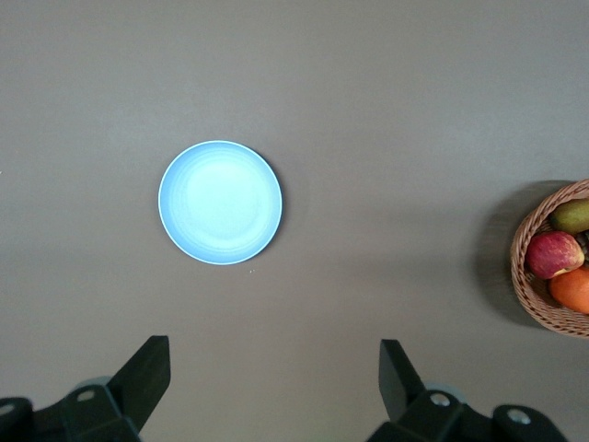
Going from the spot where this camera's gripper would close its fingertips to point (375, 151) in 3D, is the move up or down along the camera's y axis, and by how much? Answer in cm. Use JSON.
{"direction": "up", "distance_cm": 18.0}

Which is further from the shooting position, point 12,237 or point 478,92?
point 12,237

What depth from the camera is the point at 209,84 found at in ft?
1.858

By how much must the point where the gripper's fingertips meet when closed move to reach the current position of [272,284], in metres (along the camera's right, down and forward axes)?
(-0.032, 0.041, 0.448)

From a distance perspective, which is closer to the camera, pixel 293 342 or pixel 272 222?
pixel 272 222

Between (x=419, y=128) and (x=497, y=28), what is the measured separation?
0.187 metres

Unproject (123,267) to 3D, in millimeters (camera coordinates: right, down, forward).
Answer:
(-302, 74, 617)

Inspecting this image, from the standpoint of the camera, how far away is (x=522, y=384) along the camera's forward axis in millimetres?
623

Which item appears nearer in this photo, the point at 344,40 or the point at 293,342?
the point at 344,40

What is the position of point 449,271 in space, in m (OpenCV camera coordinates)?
(0.256, 0.078, 0.598)

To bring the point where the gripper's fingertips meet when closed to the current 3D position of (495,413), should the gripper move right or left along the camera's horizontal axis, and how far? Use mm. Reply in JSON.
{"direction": "right", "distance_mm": 66}

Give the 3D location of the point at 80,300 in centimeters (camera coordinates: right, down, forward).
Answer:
(-38.6, 13.5, 62.9)

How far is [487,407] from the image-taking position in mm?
632

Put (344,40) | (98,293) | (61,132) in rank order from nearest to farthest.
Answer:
(344,40), (61,132), (98,293)

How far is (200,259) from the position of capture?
1.925ft

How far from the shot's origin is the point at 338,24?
54.7 cm

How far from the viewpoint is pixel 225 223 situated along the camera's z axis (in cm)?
59.3

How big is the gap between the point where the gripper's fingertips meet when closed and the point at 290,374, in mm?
515

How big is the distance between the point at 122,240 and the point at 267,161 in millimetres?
284

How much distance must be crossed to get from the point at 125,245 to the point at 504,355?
685mm

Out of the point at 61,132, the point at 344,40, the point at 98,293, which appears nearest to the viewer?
the point at 344,40

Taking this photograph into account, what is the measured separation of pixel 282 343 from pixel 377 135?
1.278 feet

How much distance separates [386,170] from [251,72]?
26.5cm

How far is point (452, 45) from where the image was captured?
1.791ft

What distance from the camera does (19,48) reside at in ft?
1.866

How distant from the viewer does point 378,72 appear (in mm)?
555

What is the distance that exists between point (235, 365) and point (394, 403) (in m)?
0.564
